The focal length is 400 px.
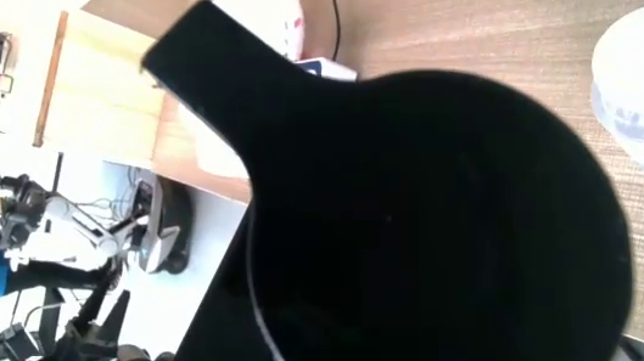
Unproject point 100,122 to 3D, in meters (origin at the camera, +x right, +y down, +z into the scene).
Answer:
(-0.547, -0.144, 0.978)

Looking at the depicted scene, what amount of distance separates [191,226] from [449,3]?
87.91 inches

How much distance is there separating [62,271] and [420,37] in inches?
138.24

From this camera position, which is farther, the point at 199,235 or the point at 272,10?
the point at 199,235

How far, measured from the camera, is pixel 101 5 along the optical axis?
3.023 ft

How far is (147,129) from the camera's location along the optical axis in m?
1.049

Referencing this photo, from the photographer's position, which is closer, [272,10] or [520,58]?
[520,58]

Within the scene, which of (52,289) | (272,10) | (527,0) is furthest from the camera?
(52,289)

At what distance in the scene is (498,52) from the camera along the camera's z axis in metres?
0.416

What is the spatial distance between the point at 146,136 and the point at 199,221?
55.34 inches

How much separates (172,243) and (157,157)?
145.4cm

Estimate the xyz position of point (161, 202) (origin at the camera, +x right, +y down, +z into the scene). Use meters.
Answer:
(-0.928, 0.127, 2.282)

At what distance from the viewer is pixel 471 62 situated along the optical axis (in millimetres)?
437

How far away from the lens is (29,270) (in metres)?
2.907

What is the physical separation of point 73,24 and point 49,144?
0.280 meters

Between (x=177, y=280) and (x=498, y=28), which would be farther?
(x=177, y=280)

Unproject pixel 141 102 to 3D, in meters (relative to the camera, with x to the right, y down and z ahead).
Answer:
(-0.466, -0.201, 1.028)

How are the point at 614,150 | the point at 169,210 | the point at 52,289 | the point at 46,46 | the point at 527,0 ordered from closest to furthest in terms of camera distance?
the point at 614,150 < the point at 527,0 < the point at 46,46 < the point at 169,210 < the point at 52,289

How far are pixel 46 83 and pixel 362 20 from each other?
742 mm

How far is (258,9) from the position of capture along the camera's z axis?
647 mm

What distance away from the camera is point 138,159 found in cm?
104.7

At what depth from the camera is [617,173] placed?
0.324m

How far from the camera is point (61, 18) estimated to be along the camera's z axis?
895 millimetres
